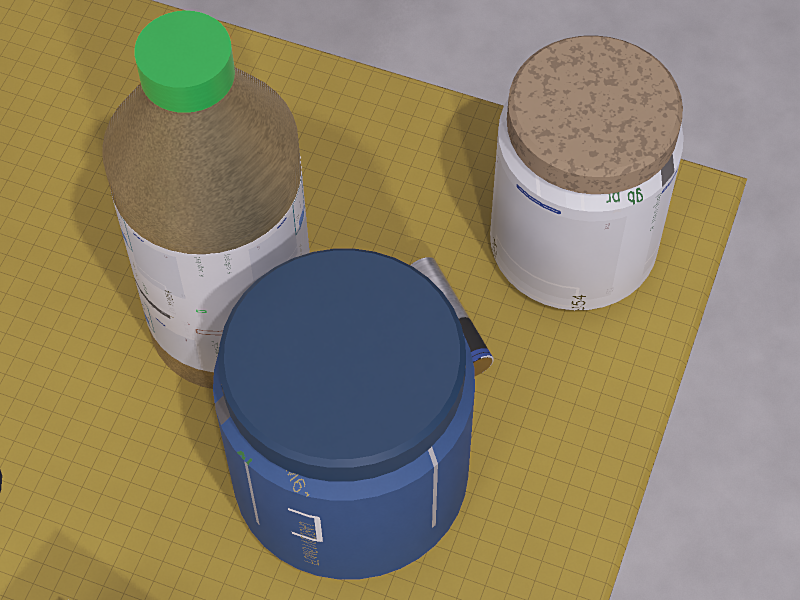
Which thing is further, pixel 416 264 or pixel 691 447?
pixel 691 447

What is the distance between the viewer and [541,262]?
64.7 cm

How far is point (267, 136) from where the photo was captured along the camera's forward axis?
1.832 ft

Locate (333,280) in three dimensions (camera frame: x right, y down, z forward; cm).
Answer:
(-2.2, -0.7, 57.0)

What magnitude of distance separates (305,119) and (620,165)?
0.18m

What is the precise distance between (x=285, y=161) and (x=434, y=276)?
0.12m

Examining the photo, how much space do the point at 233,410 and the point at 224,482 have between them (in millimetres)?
100

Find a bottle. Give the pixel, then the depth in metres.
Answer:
(201, 185), 0.550 metres

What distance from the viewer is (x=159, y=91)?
52.6 cm

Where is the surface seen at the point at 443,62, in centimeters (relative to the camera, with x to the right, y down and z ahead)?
(4.1, -22.5, 161.9)

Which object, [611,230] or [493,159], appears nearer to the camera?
[611,230]

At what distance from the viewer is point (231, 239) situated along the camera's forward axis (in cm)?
56.8

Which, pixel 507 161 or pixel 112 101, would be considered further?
pixel 112 101

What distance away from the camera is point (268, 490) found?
56.5 centimetres

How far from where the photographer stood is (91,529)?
2.076ft

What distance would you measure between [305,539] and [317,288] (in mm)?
89

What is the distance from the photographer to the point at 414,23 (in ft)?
5.39

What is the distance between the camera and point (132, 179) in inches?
21.94
